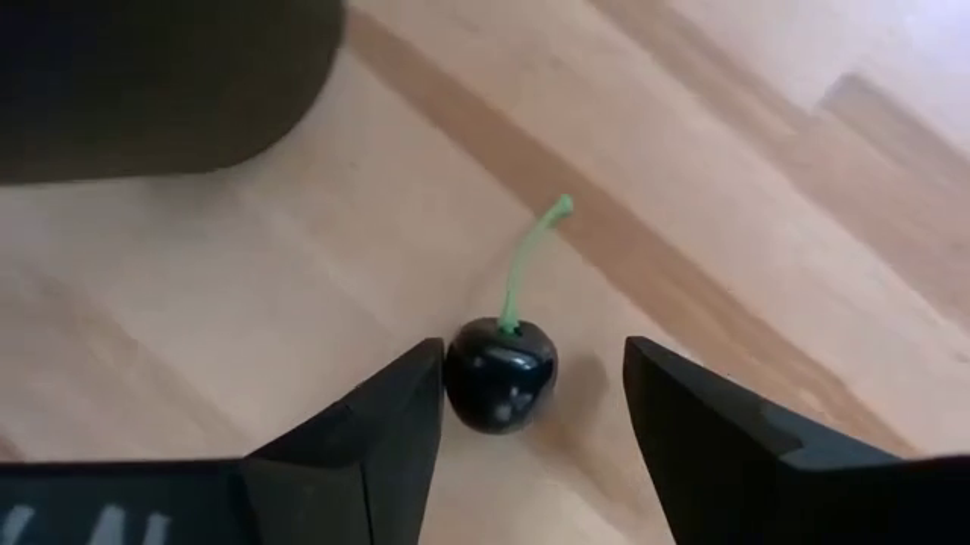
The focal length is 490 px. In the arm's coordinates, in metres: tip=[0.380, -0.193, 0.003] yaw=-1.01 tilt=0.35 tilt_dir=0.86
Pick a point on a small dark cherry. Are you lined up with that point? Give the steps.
Small dark cherry: pixel (500, 380)
Where the gripper would land: (541, 356)
Offset right in the image ≈ -0.007 m
Offset up in the image ≈ -0.002 m
Image right, in the arm's axes = (cos(yaw), sin(yaw)) = (cos(-1.01), sin(-1.01)) = (0.532, -0.847)
Image up, in the arm's axes = (-sin(yaw), cos(yaw)) = (0.847, 0.532)
Move = offset right * image right + offset up * image up = -0.007 * (0.532, -0.847) + (-0.002) * (0.847, 0.532) = (-0.005, 0.005) m
New position = tip + move = (0.380, -0.193) + (-0.005, 0.005) = (0.375, -0.188) m
Distance to move = sqrt((-0.005)^2 + 0.005^2) = 0.007 m
Lined up (within 0.02 m)? 0.007 < 0.02, so yes
